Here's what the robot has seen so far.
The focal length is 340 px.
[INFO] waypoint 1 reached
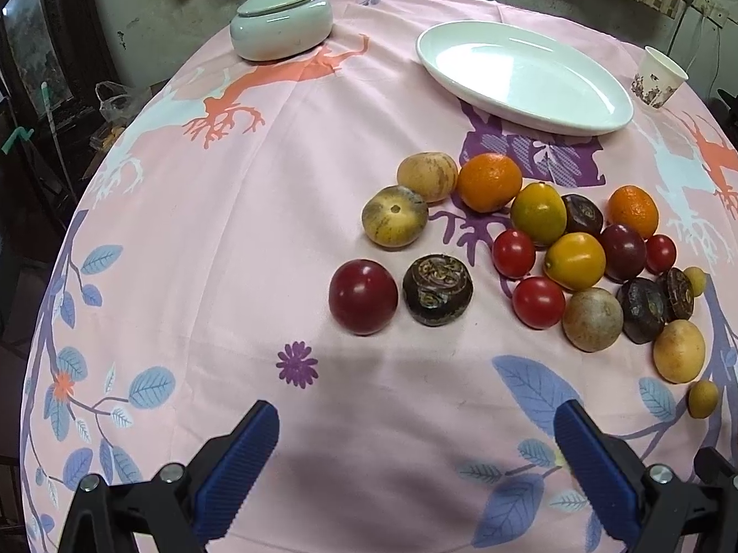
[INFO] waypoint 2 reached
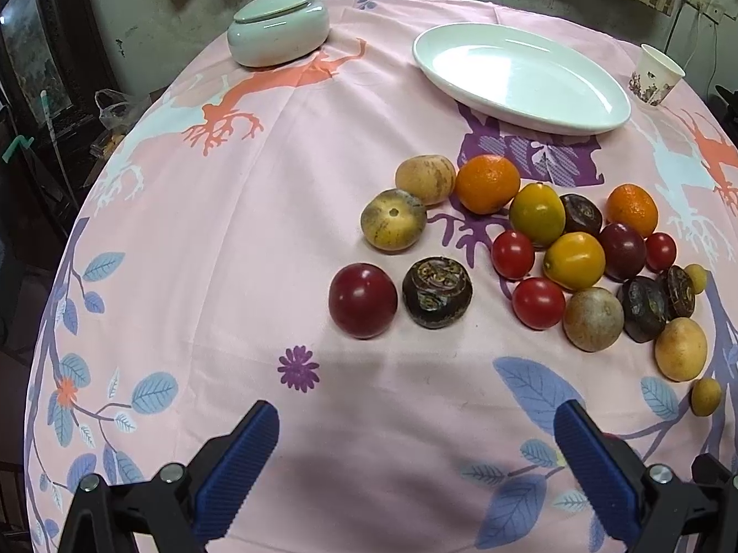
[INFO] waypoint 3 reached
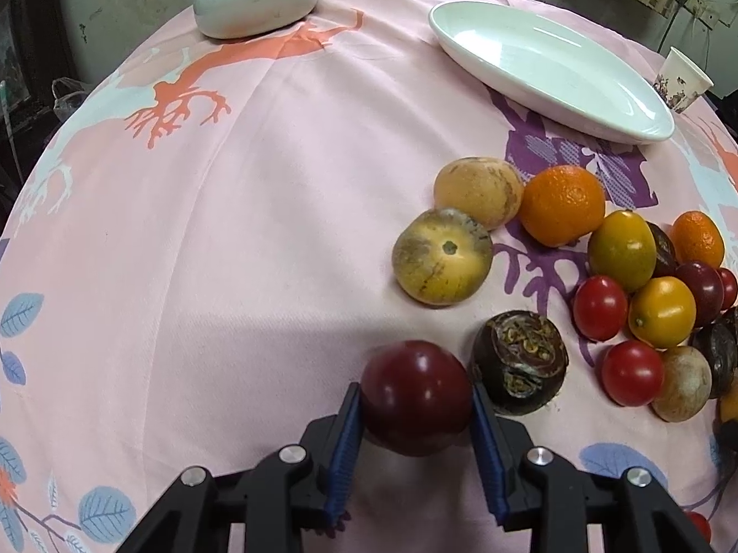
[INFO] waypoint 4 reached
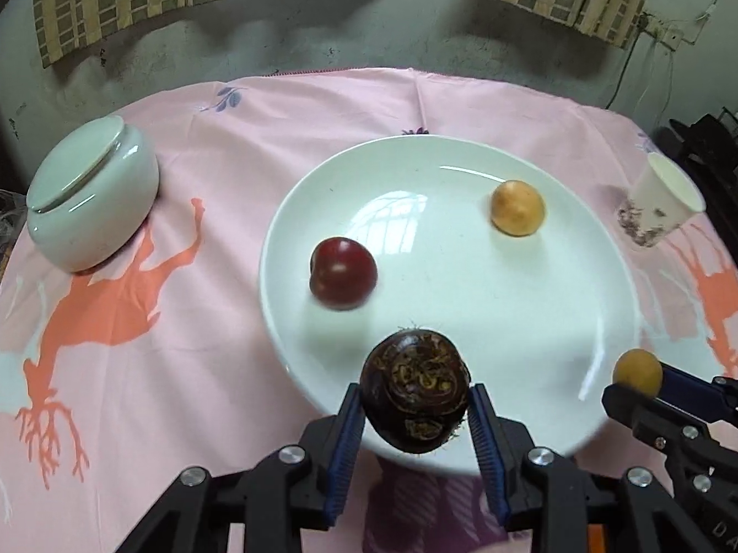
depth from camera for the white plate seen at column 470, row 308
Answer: 218 mm from the camera.
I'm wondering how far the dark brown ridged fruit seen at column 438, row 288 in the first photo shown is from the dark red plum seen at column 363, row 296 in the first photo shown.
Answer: 43 mm or so.
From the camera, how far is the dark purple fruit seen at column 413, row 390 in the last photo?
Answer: It's about 106 mm away.
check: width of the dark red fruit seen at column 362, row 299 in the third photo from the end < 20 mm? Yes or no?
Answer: no
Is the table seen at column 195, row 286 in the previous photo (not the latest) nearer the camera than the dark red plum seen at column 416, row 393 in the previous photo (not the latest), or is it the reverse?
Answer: I'd say the dark red plum.
